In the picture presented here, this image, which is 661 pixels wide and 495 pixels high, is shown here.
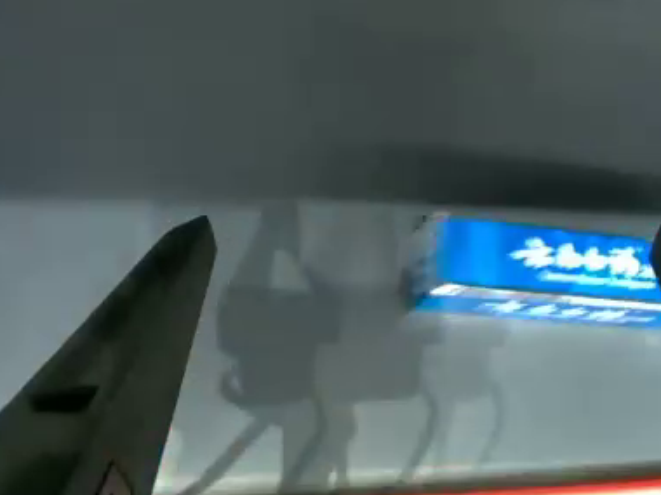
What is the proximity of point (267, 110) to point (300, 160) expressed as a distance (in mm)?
32

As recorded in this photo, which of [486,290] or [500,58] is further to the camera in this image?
[500,58]

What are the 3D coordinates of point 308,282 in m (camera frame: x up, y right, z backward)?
(-0.016, -0.009, -0.268)

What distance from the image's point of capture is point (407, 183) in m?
0.291

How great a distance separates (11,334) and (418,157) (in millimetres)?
201

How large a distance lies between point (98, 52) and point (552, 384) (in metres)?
0.275

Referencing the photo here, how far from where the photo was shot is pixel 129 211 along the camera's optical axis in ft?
0.891

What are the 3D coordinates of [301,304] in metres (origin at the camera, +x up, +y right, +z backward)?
(-0.026, -0.012, -0.263)

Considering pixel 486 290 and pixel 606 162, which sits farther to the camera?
pixel 606 162

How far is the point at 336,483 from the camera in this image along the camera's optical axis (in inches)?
9.29

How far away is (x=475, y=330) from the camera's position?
267 mm

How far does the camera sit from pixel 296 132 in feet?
0.966

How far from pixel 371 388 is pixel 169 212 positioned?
123mm

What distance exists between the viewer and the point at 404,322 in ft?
0.868

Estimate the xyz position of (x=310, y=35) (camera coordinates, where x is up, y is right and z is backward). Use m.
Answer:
(0.115, -0.010, -0.315)

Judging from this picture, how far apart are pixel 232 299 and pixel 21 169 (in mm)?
112

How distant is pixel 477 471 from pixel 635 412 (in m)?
0.086

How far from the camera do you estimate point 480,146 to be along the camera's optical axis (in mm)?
303

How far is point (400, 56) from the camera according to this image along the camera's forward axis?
1.039 ft

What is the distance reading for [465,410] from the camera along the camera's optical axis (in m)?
0.251
